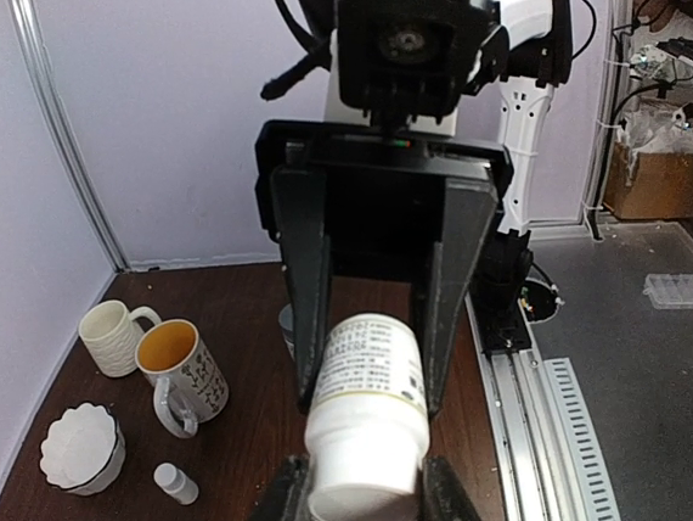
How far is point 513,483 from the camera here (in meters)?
0.384

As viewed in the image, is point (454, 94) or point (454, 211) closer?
point (454, 94)

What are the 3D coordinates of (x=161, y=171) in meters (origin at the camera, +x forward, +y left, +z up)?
(0.730, 0.361, 0.174)

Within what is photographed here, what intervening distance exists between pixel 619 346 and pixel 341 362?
0.556 metres

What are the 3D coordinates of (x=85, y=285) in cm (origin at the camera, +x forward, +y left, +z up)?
(74.1, 54.7, -5.0)

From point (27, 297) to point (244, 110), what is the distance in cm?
51.4

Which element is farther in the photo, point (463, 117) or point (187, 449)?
point (463, 117)

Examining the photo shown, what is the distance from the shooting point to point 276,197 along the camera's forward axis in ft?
0.438

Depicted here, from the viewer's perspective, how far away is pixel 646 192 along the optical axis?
66.9cm

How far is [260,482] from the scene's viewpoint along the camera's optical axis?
42.4 cm

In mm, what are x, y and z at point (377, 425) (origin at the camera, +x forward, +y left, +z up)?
(91, -7, -39)

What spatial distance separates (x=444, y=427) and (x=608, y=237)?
516mm

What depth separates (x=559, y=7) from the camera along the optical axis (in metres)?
0.339

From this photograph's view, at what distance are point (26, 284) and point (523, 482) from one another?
81.8 cm

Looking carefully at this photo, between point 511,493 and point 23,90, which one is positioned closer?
point 511,493

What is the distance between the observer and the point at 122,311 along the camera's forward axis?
587mm

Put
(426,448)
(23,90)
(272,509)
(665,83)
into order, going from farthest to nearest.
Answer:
(23,90)
(665,83)
(426,448)
(272,509)

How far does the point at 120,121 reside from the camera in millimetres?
669

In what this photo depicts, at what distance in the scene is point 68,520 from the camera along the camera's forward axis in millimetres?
379

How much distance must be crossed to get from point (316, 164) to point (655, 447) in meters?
0.514

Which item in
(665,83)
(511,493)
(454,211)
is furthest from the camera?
(665,83)

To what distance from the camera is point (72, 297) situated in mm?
696

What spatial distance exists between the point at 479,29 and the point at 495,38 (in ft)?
0.579
